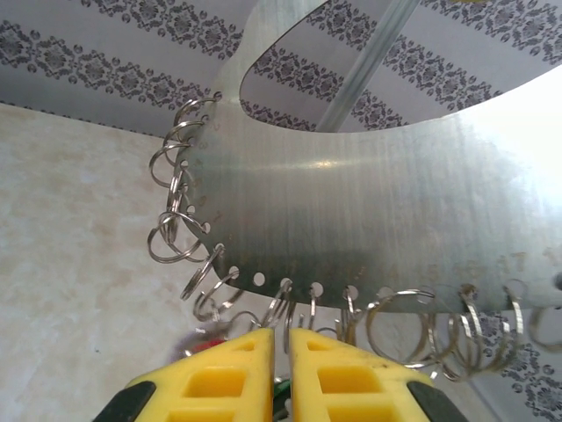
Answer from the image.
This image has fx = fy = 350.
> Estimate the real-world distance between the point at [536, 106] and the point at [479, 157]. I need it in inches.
0.7 in
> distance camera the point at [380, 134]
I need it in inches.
Roughly 3.8 in from the viewpoint.
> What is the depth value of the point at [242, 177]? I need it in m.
Close to 0.114 m.
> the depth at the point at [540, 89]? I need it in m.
Estimated at 0.081 m.
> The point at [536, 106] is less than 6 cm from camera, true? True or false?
False
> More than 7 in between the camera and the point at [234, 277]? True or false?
False
